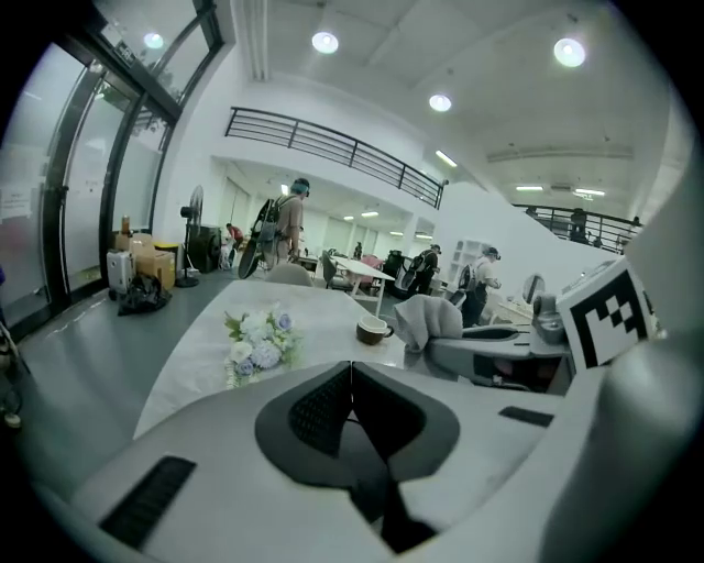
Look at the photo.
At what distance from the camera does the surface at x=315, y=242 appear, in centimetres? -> Around 538.5 cm.
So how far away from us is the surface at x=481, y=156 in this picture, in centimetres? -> 386.5 cm or so.
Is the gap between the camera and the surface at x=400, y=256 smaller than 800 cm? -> yep
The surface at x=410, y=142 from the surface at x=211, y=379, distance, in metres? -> My estimate is 5.557 m.
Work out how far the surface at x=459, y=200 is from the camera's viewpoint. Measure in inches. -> Around 144.4 in.
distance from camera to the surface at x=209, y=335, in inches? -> The camera is 13.5 in from the surface at x=209, y=335.
